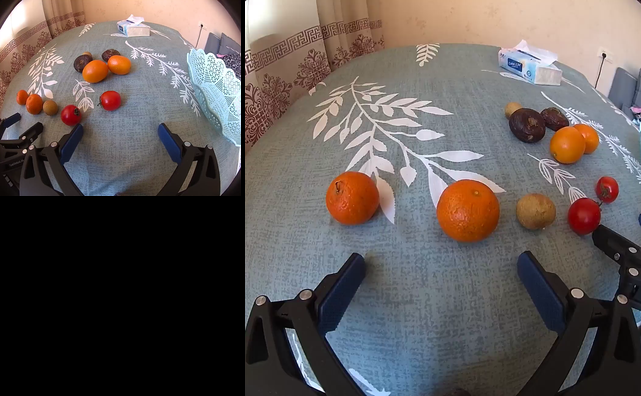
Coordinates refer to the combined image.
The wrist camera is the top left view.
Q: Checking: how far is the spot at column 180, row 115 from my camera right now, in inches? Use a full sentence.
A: The spot at column 180, row 115 lies at roughly 4.5 inches from the camera.
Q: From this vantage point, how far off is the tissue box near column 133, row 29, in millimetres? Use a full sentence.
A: In camera coordinates, the tissue box near column 133, row 29 has a depth of 250 millimetres.
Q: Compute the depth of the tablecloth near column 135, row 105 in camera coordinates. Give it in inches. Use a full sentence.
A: The tablecloth near column 135, row 105 is at a depth of 5.0 inches.
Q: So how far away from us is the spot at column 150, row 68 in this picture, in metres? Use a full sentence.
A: The spot at column 150, row 68 lies at roughly 0.172 metres from the camera.
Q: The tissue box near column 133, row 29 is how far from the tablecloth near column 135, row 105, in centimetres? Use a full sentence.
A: Going straight from the tablecloth near column 135, row 105 to the tissue box near column 133, row 29 covers 27.6 centimetres.
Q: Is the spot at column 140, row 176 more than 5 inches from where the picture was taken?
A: no
